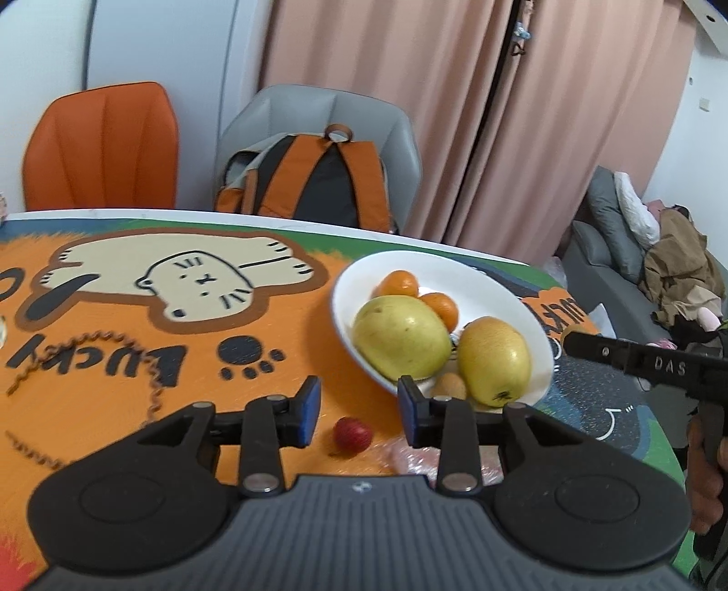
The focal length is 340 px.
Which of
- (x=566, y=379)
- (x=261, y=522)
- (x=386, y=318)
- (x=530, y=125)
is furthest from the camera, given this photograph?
(x=530, y=125)

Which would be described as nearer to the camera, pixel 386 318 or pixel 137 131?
pixel 386 318

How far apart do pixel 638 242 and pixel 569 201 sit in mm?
514

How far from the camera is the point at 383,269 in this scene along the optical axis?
0.33 m

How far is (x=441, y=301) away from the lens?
287 millimetres

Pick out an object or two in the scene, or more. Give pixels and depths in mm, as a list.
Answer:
- red fruit (353, 435): 200 mm
- backpack (319, 182): 647 mm
- desk (113, 387): 196 mm
- grey chair (319, 114): 731 mm

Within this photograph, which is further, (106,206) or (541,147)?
(541,147)

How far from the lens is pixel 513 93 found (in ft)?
4.05

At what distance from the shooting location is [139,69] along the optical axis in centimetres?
64.6

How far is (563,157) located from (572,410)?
1737mm

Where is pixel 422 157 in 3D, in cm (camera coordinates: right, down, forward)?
(29.1, -67.9, 146.6)

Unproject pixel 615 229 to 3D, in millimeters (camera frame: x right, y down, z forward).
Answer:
(1515, -433, 1550)

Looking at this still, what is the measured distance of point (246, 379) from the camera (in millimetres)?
237

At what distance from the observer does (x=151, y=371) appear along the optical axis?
0.21 metres

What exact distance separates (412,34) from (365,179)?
38.12 inches

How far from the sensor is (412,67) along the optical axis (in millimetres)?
1159

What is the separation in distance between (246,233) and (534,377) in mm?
354

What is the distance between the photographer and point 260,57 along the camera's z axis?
1041 millimetres
